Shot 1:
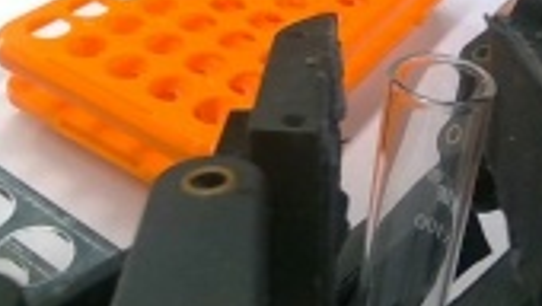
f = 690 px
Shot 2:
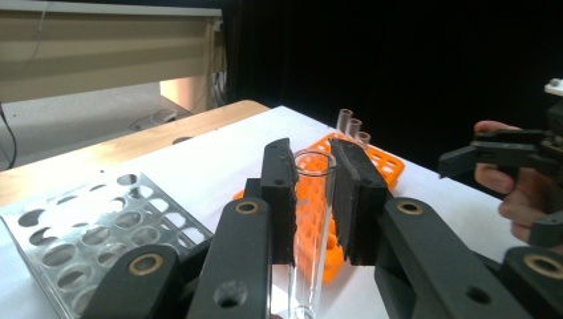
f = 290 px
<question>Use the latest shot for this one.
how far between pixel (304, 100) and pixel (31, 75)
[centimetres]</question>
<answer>117.9 centimeters.</answer>
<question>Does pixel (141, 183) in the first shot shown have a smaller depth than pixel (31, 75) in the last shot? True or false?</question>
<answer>True.</answer>
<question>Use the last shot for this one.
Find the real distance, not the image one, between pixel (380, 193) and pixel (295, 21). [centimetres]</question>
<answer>137.0 centimeters.</answer>
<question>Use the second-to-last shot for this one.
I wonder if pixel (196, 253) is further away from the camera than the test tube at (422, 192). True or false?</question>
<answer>False.</answer>
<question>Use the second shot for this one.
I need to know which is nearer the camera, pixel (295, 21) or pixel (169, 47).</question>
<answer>Pixel (295, 21).</answer>
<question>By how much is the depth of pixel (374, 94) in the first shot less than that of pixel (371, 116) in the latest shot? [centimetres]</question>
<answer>81.5 centimeters.</answer>
